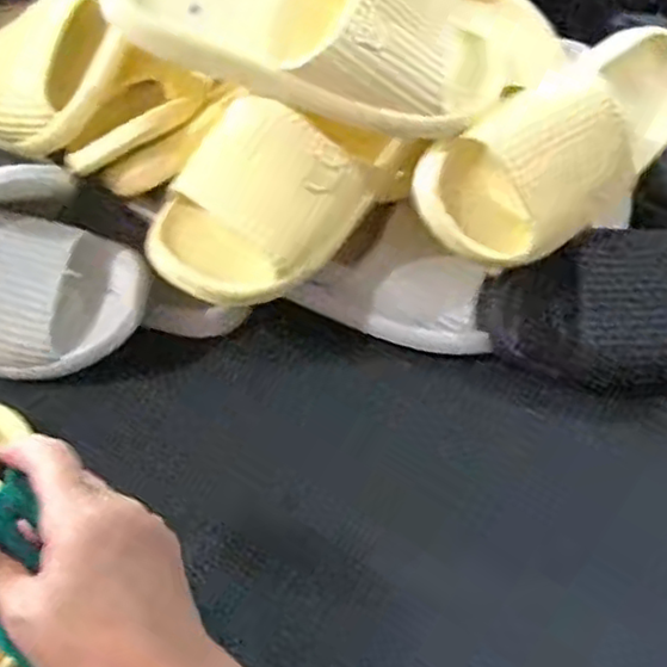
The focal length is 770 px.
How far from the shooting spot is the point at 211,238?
1.781ft

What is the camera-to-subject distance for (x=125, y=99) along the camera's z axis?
521 millimetres

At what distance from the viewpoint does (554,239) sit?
547 mm

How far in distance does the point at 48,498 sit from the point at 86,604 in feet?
0.157

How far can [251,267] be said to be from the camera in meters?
0.562

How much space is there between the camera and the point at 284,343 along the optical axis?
59.5 cm

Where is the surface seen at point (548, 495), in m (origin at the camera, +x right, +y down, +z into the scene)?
(0.159, 0.122, 0.607)

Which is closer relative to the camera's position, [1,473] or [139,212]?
[1,473]

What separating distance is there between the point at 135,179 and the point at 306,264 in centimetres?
13.4

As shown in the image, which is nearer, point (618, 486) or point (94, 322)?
point (94, 322)

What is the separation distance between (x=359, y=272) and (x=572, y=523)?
249 mm

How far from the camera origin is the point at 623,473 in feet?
2.011

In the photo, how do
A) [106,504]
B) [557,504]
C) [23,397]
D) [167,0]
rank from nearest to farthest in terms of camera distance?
[106,504] → [167,0] → [23,397] → [557,504]

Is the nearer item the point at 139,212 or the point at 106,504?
the point at 106,504

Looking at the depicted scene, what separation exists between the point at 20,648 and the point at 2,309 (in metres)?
0.259

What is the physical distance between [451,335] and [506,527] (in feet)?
0.505

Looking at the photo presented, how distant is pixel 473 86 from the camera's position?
0.526m

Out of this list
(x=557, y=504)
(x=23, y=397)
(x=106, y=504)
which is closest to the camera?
(x=106, y=504)

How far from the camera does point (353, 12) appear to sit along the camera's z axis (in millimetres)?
456

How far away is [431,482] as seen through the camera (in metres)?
0.607

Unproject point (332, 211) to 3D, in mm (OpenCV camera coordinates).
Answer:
(-2, -78, 501)

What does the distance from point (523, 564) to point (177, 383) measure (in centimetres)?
29.4

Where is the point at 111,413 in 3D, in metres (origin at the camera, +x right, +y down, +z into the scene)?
(-0.165, 0.059, 0.559)
